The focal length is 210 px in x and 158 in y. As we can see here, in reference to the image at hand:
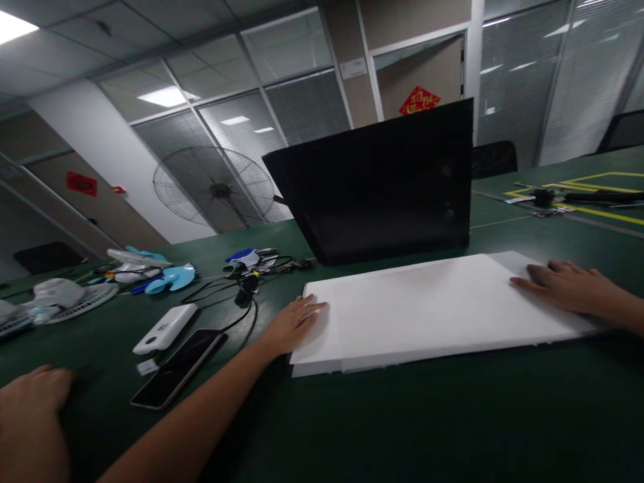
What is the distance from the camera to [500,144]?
1474 millimetres

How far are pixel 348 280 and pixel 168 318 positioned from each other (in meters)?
0.479

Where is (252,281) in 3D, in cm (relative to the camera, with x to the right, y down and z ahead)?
(-21.3, 16.5, 66.6)

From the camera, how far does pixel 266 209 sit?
341.2cm

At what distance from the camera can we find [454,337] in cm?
30.4

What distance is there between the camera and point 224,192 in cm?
178.5

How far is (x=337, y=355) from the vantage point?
1.100ft

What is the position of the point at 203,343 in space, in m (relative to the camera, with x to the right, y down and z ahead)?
(-0.244, 0.283, 0.454)

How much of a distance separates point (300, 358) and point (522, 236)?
66.9cm

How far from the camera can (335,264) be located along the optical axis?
24.78 inches

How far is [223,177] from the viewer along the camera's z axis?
5.498ft

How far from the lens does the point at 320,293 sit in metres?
0.512

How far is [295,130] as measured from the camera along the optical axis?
2.728 meters

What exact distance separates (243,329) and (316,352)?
21.2 centimetres

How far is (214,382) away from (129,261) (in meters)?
0.936

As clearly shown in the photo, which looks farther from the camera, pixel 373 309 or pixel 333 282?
pixel 333 282

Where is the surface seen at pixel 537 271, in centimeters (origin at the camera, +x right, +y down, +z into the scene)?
(40.5, 7.6, 36.9)

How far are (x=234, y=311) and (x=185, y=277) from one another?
1.308ft

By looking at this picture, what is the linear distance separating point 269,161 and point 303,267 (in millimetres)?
407
